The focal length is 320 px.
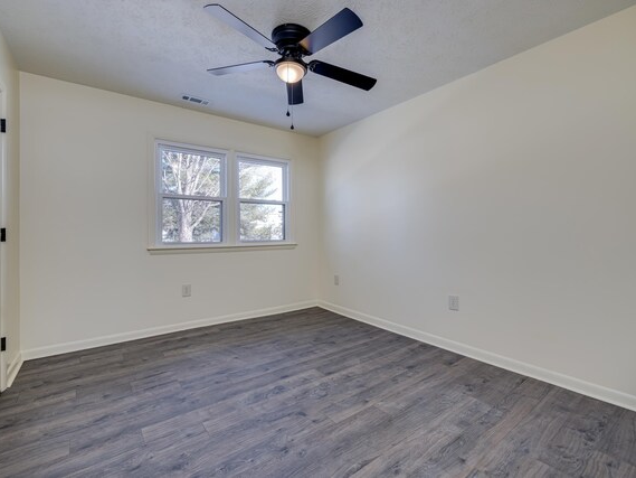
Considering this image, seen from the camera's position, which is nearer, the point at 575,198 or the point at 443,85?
the point at 575,198

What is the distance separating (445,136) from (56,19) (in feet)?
10.2

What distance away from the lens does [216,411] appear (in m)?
2.01

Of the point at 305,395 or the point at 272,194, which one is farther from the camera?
the point at 272,194

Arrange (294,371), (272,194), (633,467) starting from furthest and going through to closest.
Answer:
(272,194) → (294,371) → (633,467)

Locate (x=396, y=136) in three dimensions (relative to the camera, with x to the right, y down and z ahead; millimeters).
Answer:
(852, -1120, 3473)

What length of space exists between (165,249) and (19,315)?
1.28 metres

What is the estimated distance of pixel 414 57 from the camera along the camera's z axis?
252 centimetres

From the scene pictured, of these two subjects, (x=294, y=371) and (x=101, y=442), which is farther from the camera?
(x=294, y=371)

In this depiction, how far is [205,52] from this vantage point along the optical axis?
2435mm

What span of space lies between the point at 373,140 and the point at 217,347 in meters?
2.82

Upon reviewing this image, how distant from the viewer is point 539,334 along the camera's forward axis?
2413 mm

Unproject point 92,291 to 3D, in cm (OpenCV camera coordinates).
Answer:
(-216, 50, 303)

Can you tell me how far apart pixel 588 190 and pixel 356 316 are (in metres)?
2.63

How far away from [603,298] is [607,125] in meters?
1.13

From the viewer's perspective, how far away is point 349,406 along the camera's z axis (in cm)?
205

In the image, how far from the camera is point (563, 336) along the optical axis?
2.29m

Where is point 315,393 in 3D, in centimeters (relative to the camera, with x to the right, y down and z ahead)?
(-2, 107, 222)

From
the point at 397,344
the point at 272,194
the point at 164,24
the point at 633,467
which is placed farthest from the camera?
the point at 272,194

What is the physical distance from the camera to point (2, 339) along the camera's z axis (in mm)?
2190

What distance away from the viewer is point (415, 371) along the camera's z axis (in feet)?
8.39

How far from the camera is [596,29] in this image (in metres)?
2.12

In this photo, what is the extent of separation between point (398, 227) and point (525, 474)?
2.32 m
